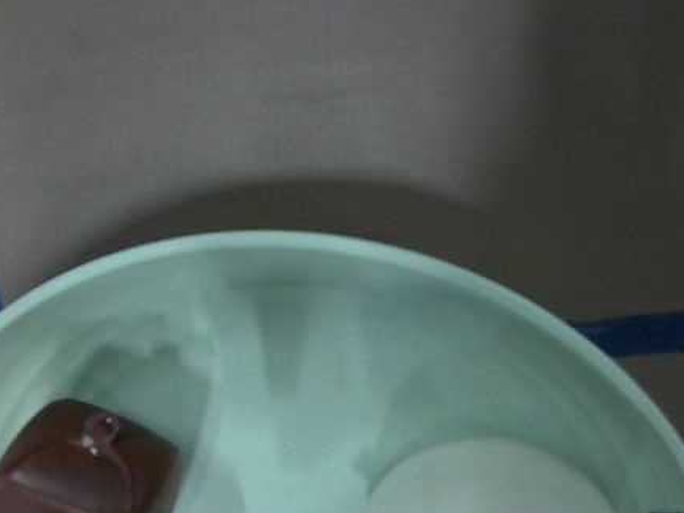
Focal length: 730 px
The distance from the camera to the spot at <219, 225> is 170 millimeters.
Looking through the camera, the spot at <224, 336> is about 171 millimeters away.
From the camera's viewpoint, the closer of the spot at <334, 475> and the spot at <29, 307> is the spot at <29, 307>.
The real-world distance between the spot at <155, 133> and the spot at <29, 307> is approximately 46 millimeters.
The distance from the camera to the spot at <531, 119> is 156 millimeters.
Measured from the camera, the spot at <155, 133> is 166 millimeters away.
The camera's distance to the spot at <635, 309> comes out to 165 millimeters.
